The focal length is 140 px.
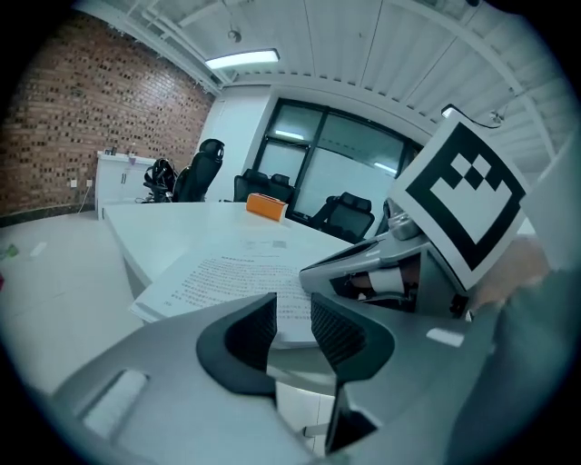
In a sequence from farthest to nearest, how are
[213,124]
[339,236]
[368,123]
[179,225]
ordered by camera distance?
1. [213,124]
2. [368,123]
3. [339,236]
4. [179,225]

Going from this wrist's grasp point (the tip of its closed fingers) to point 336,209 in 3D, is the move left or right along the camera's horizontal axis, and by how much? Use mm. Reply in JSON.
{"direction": "right", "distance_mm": 471}

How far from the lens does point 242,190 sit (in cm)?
157.5

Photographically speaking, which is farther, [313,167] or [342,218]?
[313,167]

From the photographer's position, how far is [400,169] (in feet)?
6.181

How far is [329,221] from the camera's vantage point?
1453 millimetres

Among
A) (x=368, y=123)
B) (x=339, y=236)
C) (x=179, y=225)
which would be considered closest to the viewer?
(x=179, y=225)

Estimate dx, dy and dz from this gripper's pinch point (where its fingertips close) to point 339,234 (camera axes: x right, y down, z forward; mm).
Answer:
(497, 21, 1294)

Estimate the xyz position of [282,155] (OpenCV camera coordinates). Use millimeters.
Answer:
(-168, -1266, 2236)

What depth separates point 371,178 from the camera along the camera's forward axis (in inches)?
79.92

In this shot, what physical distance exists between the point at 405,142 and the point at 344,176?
135.9cm

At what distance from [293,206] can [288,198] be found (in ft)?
0.786

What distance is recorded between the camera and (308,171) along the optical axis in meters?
2.219

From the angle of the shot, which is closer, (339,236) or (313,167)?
(339,236)

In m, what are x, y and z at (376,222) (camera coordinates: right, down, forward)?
(1.436, -0.097, 2.126)

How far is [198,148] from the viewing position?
2.210 meters

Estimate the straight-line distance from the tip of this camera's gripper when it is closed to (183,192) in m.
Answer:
1.270

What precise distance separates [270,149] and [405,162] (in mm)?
2413

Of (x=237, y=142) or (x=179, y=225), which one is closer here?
(x=179, y=225)

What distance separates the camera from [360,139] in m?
1.953

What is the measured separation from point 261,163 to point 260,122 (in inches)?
28.74

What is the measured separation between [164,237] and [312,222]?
198.9cm

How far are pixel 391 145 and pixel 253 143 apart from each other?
7.804 feet

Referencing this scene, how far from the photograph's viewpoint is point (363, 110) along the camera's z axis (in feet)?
5.389

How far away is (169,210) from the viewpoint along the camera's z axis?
0.861ft

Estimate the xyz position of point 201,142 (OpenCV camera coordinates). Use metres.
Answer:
(-1.823, -1.713, 2.169)
